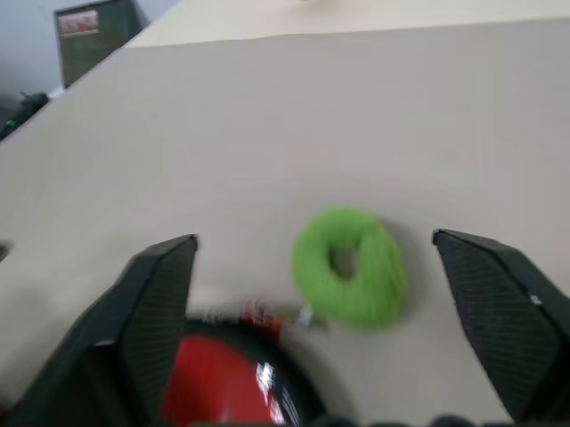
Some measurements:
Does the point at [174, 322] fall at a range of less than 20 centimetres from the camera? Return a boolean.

true

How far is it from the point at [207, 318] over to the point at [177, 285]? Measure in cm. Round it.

12

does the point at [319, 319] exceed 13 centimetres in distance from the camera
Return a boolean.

true

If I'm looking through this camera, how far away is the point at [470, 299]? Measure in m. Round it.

0.09

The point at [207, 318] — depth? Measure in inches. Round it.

8

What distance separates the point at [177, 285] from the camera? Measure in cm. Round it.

9

